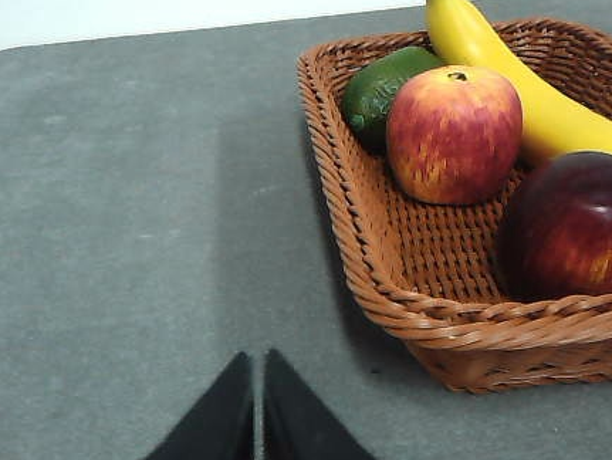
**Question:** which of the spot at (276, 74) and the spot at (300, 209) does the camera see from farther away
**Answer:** the spot at (276, 74)

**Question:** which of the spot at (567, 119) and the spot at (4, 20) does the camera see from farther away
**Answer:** the spot at (4, 20)

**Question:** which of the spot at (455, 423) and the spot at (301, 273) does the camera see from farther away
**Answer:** the spot at (301, 273)

